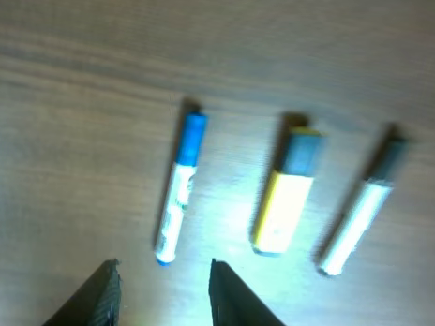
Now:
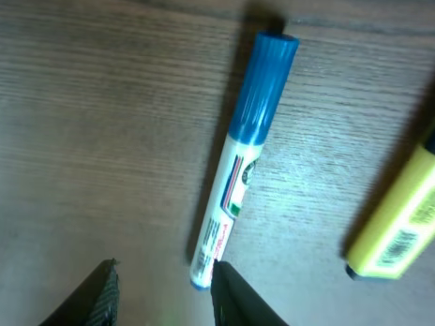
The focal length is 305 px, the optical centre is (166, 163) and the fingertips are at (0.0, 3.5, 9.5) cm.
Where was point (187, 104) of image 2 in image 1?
[153, 145]
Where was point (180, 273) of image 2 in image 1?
[150, 256]
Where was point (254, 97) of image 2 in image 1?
[187, 143]
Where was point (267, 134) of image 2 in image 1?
[196, 162]
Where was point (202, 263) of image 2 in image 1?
[164, 244]
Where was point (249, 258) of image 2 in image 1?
[195, 244]
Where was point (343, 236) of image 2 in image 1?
[250, 227]
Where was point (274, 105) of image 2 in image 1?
[198, 147]
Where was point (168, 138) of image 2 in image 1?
[142, 164]
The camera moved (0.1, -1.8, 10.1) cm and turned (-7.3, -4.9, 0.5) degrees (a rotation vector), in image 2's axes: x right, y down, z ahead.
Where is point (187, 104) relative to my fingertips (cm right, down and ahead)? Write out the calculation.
Match in image 1: (153, 145)
Lens distortion: small
Corrected for the turn = (153, 145) rotated by (7.3, 4.9, -0.5) degrees = (179, 105)
Parallax in x = 179 - 187 = -8 px, too small to triangulate
Estimated depth ≈ 12.5 cm
Right of the camera = (x - centre x) * depth / focal length = (187 - 166) * 12.5 / 305 = 0.9 cm
Down from the camera = (y - centre y) * depth / focal length = (104 - 163) * 12.5 / 305 = -2.4 cm
Offset = (right, down, depth) - fingertips = (0.9, -2.4, 12.5) - (0.0, 3.5, 9.5) = (0.9, -5.9, 3.0) cm
Is that point where the fingertips would close? no
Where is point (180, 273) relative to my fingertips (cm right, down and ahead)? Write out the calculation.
Match in image 1: (150, 256)
Lens distortion: small
Corrected for the turn = (150, 256) rotated by (7.3, 4.9, -0.5) degrees = (177, 215)
Parallax in y = 215 - 273 = -58 px
Pixels from centre = 215 - 163 = 52 px
Depth = (focal length * move down - pixels from centre * move ahead) / parallax = (305 * (-1.8) - 52 * 10.1) / (-58) = (-549 - 525.2) / (-58) = -1074.2 / (-58) = 18.5 cm
Right of the camera = (x - centre x) * depth / focal length = (180 - 166) * 18.5 / 305 = 0.8 cm
Down from the camera = (y - centre y) * depth / focal length = (273 - 163) * 18.5 / 305 = 6.7 cm
Offset = (right, down, depth) - fingertips = (0.8, 6.7, 18.5) - (0.0, 3.5, 9.5) = (0.8, 3.2, 9.0) cm
Is that point where the fingertips would close? no
